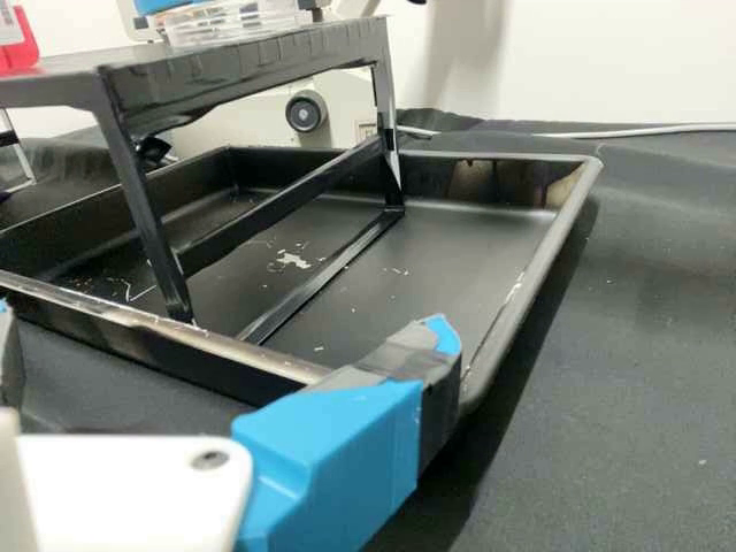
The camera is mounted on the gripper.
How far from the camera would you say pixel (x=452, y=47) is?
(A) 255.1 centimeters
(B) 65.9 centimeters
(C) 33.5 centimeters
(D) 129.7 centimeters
B
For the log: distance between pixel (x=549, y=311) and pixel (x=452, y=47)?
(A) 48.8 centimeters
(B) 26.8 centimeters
A
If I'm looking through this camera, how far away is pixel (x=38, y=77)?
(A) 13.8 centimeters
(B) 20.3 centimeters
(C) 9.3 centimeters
B
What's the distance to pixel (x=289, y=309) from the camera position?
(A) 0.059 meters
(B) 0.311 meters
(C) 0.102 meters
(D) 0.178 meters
B
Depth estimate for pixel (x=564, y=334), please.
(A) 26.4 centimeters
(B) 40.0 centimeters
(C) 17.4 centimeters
A
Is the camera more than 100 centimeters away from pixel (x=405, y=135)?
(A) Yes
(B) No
B
